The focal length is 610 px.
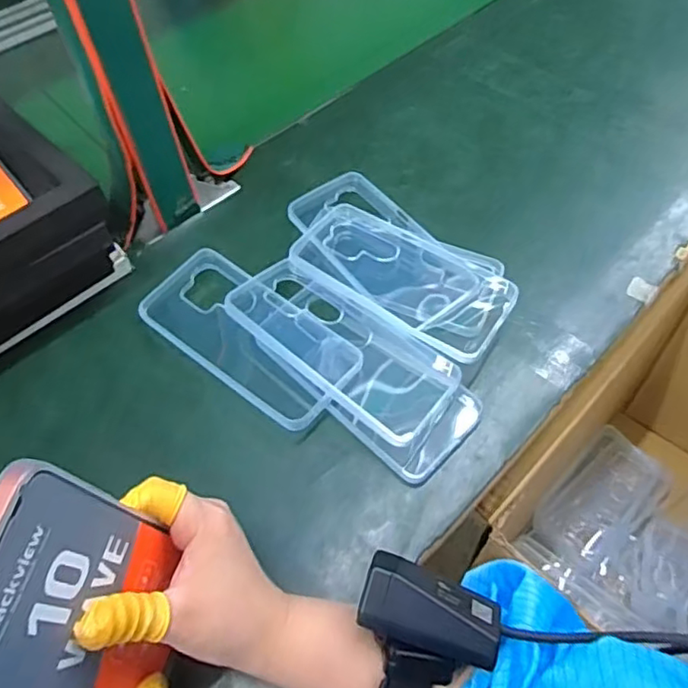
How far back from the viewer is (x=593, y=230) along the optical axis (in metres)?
0.531

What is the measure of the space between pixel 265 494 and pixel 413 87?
0.466 metres

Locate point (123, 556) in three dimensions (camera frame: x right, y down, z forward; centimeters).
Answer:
(-10.2, 9.7, 29.2)

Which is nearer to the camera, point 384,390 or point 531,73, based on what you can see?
point 384,390

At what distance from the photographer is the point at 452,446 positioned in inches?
16.87

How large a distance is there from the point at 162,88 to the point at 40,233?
14.6 cm

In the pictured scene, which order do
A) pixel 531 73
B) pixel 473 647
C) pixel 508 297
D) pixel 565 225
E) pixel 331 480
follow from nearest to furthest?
pixel 473 647, pixel 331 480, pixel 508 297, pixel 565 225, pixel 531 73

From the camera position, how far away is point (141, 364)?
48.1cm

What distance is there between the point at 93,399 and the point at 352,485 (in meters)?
0.202

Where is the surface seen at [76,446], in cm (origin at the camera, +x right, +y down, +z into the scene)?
(-18.5, 7.0, 43.1)

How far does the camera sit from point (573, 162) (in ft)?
1.915

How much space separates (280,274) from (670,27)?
0.602 meters

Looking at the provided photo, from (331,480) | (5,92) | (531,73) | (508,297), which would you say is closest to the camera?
(331,480)

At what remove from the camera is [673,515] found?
75.6cm

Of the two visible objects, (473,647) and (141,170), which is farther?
(141,170)

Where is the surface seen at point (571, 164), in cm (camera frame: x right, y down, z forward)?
(22.4, -17.7, 58.2)

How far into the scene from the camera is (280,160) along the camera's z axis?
60.1 centimetres

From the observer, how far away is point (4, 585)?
222 millimetres

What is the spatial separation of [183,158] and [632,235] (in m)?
0.400

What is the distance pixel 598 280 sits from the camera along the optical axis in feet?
1.640

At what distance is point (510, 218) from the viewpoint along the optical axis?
0.549 metres

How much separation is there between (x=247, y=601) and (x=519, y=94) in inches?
22.57

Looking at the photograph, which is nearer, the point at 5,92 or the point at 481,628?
the point at 481,628
